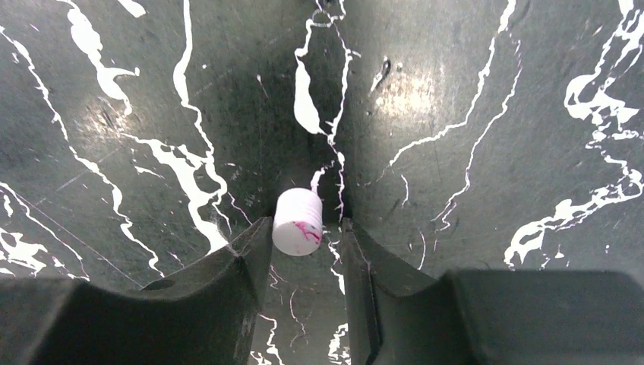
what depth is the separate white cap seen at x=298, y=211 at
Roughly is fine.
13 cm
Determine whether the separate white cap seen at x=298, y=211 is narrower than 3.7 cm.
yes
